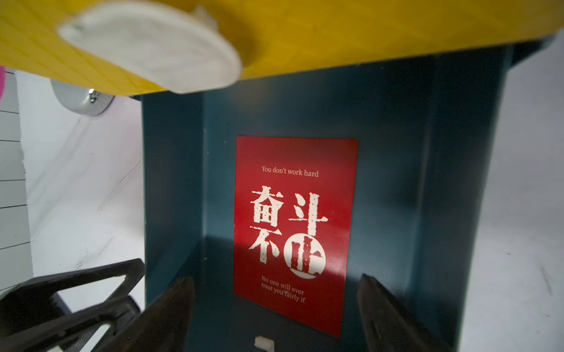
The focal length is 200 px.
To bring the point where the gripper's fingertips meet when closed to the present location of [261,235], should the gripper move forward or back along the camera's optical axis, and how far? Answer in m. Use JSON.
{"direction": "forward", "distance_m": 0.080}

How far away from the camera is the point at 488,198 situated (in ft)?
0.38

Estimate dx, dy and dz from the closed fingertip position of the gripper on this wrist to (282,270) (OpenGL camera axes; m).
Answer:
(0.005, -0.024, -0.073)

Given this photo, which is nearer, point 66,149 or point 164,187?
point 164,187

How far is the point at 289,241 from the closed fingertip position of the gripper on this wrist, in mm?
70

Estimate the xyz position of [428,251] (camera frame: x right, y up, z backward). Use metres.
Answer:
(0.090, -0.041, -0.115)

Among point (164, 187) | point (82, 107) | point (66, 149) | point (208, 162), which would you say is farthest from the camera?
point (66, 149)

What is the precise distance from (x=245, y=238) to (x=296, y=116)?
110mm

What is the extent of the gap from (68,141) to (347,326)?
0.46 m

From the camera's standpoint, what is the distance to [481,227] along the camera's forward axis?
0.12 meters

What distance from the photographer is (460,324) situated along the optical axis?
0.262 ft

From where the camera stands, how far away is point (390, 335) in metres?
0.07

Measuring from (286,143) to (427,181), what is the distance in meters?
0.10

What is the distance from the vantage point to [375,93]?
0.13 metres

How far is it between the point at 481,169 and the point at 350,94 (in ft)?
0.28

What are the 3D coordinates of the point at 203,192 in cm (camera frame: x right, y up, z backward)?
(-7.1, -1.5, -19.5)

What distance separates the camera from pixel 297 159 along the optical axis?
0.519ft

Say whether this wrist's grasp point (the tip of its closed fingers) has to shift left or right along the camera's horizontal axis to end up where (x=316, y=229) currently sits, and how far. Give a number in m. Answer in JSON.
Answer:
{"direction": "right", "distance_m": 0.031}

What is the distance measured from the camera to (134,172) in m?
0.25

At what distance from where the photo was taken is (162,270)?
0.17m

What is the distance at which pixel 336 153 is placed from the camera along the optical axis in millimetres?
146

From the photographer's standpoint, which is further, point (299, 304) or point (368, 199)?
point (299, 304)

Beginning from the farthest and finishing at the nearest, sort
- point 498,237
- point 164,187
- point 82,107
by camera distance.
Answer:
point 82,107
point 164,187
point 498,237

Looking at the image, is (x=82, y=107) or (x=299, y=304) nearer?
(x=299, y=304)

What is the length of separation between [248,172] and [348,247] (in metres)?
0.10

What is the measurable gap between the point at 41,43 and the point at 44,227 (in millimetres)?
487

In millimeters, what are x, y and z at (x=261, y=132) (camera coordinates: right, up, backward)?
(-12, 35, -170)
